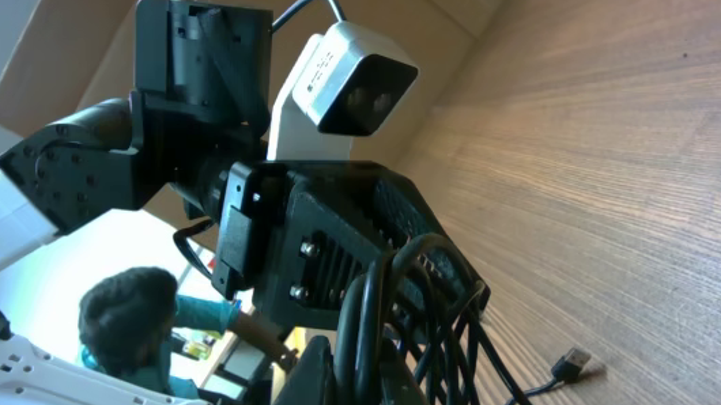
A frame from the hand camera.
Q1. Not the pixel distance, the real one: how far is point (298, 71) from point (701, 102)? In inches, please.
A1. They're about 12.6 inches apart.

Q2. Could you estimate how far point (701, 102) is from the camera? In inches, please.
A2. It's about 13.2 inches away.

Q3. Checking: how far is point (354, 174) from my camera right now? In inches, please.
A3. Somewhere near 8.4 inches.

